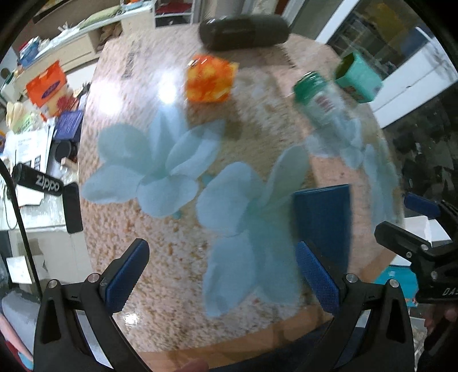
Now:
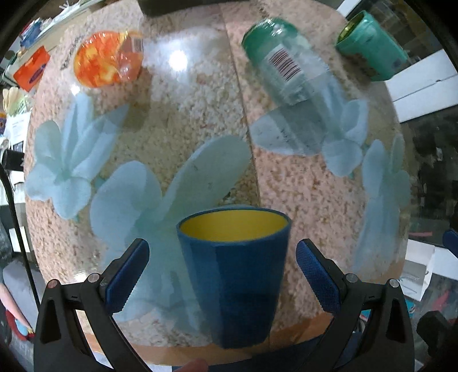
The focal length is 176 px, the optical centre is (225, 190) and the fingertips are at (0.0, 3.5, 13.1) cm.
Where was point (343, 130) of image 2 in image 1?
[349, 140]
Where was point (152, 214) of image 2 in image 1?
[257, 201]
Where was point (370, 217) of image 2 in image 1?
[375, 194]
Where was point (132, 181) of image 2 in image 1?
[239, 177]
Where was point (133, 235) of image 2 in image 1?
[243, 222]
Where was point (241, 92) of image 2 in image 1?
[295, 119]
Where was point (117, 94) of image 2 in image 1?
[210, 110]
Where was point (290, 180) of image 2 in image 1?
[329, 172]
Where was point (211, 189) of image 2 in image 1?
[293, 180]
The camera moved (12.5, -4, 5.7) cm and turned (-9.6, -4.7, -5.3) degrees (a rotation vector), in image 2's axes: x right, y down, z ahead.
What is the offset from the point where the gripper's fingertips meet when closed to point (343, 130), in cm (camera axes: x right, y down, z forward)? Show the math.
Same point in image 1: (349, 140)
Lens distortion: too large to triangulate
Estimated depth ≈ 17.2 cm
Right of the camera ≈ 14.6 cm
Down from the camera ≈ -7.4 cm
Offset = (right, down, depth) − fingertips = (14.6, -7.4, 17.2) − (0.0, 3.5, 13.1) = (14.6, -10.9, 4.1) cm
Would the fingertips close on that exact spot? no
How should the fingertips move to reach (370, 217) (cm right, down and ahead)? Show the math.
Same point in image 1: (375, 194)
Lens distortion: significant, but it mostly cancels in the depth
Without the rotation = (375, 194) rotated by (9.6, 4.7, 5.3) degrees = (403, 179)
Parallax in y = 179 − 217 = -38 px
Pixels from centre = 179 − 190 = -11 px
Depth = (focal length × move down − pixels from centre × move ahead) / parallax = (176 × (-4) − (-11) × 5.7) / (-38) = (-704 − (-62.7)) / (-38) = -641.3 / (-38) = 16.9 cm
Right of the camera ≈ 18.8 cm
Down from the camera ≈ 3.5 cm
Offset = (right, down, depth) − fingertips = (18.8, 3.5, 16.9) − (0.0, 3.5, 13.1) = (18.8, 0.0, 3.8) cm
Would the fingertips close on that exact spot? no
